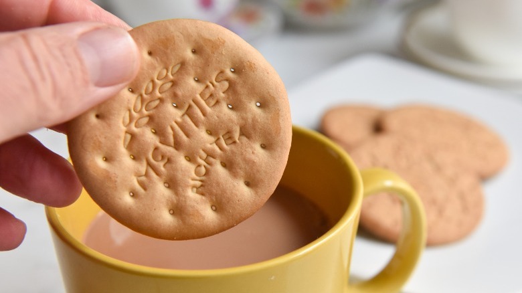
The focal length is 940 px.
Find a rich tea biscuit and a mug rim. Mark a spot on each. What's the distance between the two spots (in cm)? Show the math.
Rich tea biscuit: at (186, 134), depth ≈ 28.4 cm
Mug rim: at (232, 269), depth ≈ 26.3 cm
Gap in the image plane ≈ 4.1 cm
Depth gap = 28.4 − 26.3 = 2.1 cm
Total distance = √(gap in the image plane² + depth gap²) = √(4.1² + 2.1²) = 4.6 cm
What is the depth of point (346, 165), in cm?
31.2
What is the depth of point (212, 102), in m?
0.285
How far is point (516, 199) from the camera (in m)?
0.410
